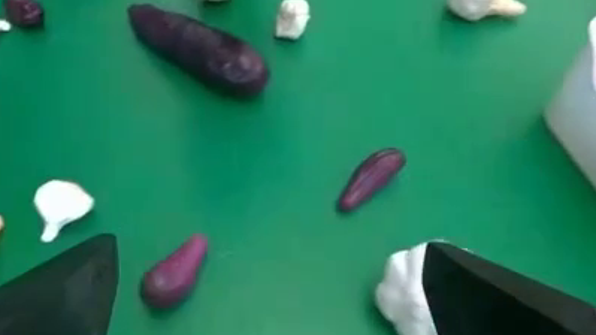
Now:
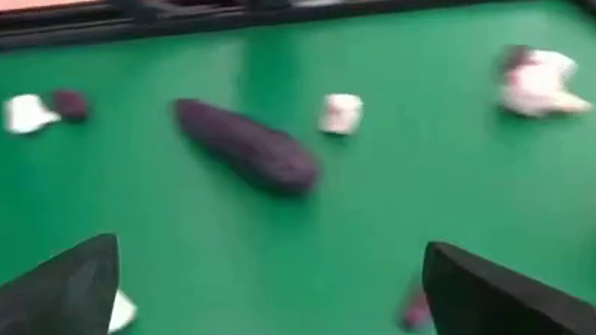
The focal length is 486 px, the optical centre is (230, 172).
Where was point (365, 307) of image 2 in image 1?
[305, 194]
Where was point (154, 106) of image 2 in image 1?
[109, 12]
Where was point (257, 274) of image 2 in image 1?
[208, 168]
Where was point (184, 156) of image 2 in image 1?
[139, 61]
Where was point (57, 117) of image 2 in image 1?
[9, 25]
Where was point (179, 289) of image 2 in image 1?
[135, 183]
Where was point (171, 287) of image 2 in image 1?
[127, 182]
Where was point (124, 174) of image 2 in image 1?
[80, 79]
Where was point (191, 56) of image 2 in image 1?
out of view
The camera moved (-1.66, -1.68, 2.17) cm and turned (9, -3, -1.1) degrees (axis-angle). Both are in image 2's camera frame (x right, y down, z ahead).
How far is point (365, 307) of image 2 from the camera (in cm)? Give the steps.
In image 1: (305, 194)
Lens distortion: small
Without the rotation = (305, 194) rotated by (-9, 3, 1.1) degrees = (332, 274)
Shift in x = 332 − 365 = -33 px
Pixels from centre = 332 − 230 = 102 px
Depth = (focal length × move right − pixels from centre × move ahead) / shift = (486 × (-1.66) − 102 × 2.17) / (-33) = (-806.76 − 221.34) / (-33) = -1028.1 / (-33) = 31.2 cm
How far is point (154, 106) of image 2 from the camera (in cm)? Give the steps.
In image 1: (109, 12)
Lens distortion: small
Without the rotation = (109, 12) rotated by (-9, 3, 1.1) degrees = (142, 92)
Shift in y = 92 − 106 = -14 px
Pixels from centre = 92 − 172 = -80 px
Depth = (focal length × move down − pixels from centre × move ahead) / shift = (486 × (-1.68) − (-80) × 2.17) / (-14) = (-816.48 − (-173.6)) / (-14) = -642.88 / (-14) = 45.9 cm
